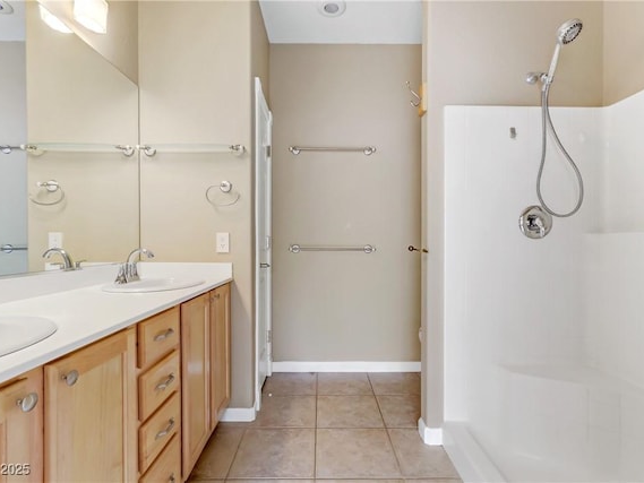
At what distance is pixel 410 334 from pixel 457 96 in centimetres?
174

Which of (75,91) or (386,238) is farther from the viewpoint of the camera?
(386,238)

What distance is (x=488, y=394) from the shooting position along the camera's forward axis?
1613 millimetres

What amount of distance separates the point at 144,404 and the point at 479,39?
7.28 ft

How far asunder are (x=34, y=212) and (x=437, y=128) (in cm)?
185

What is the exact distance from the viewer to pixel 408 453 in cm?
162

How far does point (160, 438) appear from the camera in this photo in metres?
1.13

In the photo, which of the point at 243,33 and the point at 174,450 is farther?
the point at 243,33

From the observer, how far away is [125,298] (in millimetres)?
1274

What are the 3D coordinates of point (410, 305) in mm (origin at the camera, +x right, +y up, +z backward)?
(710, -517, -2556)

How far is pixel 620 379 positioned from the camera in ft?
4.69

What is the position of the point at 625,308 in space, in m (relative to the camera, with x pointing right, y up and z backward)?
(1.41, -0.31, -1.46)

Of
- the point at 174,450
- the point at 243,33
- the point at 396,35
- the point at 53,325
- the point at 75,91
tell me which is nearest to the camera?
the point at 53,325

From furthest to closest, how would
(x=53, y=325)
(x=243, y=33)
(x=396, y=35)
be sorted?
(x=396, y=35), (x=243, y=33), (x=53, y=325)

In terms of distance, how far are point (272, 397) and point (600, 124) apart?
250 cm

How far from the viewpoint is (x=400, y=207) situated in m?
2.56

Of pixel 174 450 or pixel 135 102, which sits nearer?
pixel 174 450

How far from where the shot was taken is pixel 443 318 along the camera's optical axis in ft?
5.52

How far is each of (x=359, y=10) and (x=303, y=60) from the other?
55 centimetres

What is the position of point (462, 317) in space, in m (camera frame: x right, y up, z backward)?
(0.74, -0.40, -1.67)

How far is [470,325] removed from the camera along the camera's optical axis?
1.67 metres

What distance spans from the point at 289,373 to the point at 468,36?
2.52 meters

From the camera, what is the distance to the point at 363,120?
2554 mm
